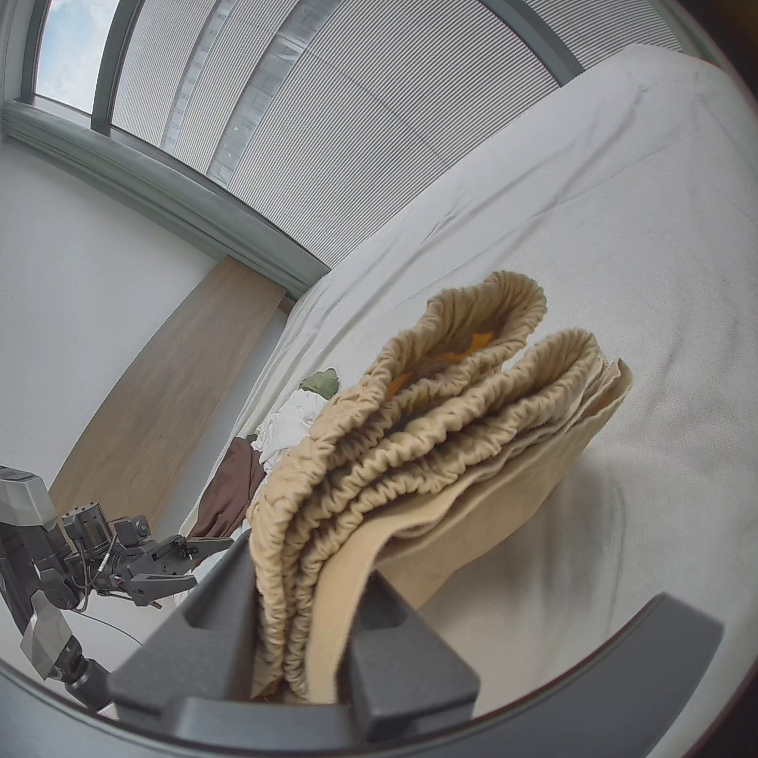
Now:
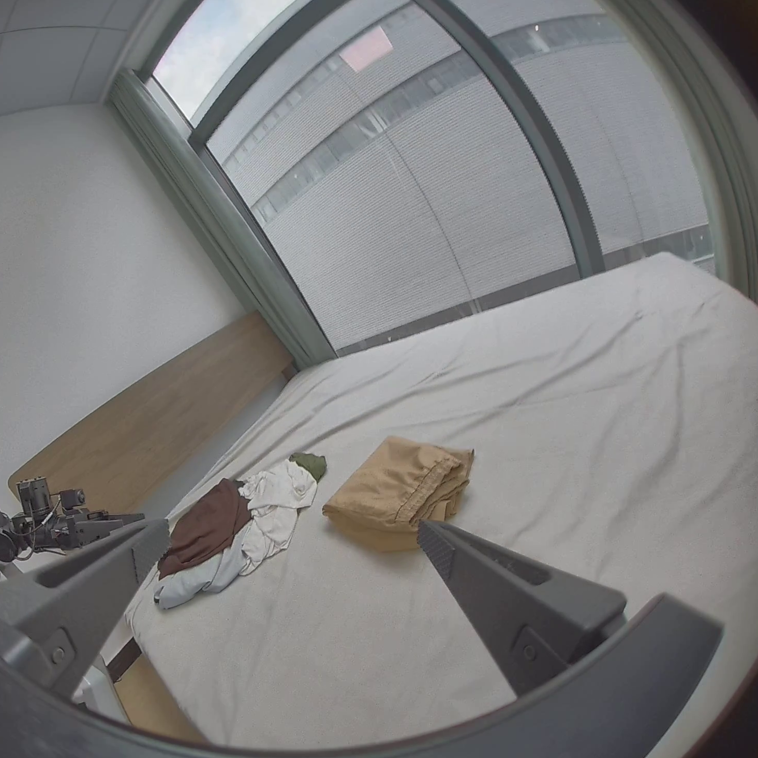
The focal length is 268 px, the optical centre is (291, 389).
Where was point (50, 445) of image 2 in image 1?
[62, 469]
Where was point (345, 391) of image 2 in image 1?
[345, 293]
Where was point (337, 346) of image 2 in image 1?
[327, 259]
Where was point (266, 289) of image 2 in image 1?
[227, 227]
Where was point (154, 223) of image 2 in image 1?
[91, 217]
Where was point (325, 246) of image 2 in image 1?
[268, 155]
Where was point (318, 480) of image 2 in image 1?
[330, 398]
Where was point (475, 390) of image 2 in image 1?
[496, 213]
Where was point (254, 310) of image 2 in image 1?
[224, 256]
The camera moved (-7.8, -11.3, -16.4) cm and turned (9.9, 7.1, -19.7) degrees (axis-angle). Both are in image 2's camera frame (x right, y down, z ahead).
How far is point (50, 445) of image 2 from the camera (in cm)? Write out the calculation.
Match in image 1: (62, 469)
Lens distortion: too large to triangulate
Depth by eye ≈ 76.4 cm
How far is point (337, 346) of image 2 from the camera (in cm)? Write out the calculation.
Match in image 1: (327, 259)
Lens distortion: too large to triangulate
Depth by eye ≈ 157.0 cm
